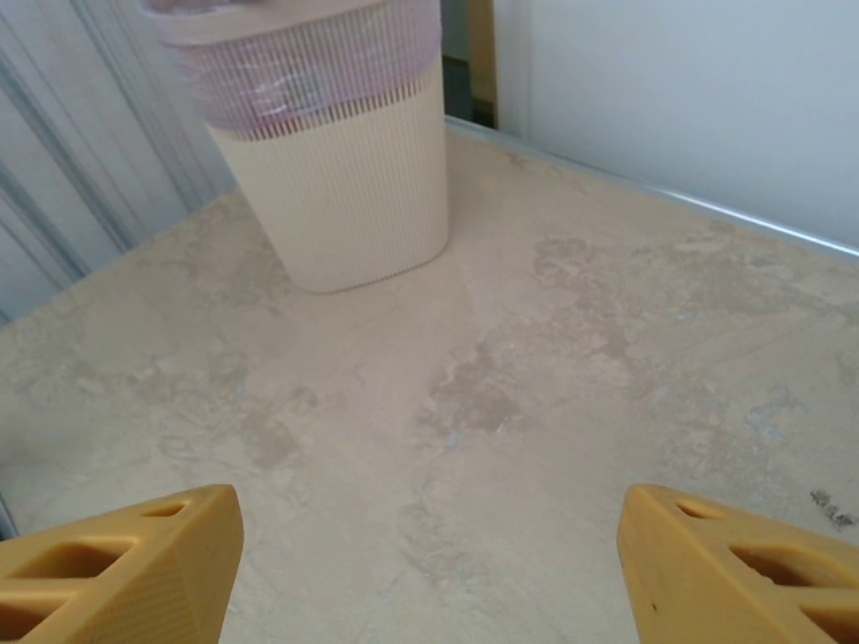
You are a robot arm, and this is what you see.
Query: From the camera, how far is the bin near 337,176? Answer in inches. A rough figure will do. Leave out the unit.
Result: 19
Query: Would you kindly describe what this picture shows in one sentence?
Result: A cream bin with a translucent purple liner stands on a beige surface near a pale wall, with two yellow gripper fingers at the lower edges of the view.
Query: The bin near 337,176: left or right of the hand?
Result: left
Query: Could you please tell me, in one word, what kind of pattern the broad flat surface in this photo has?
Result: Marbled
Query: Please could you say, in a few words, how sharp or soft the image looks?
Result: Slightly soft and grainy
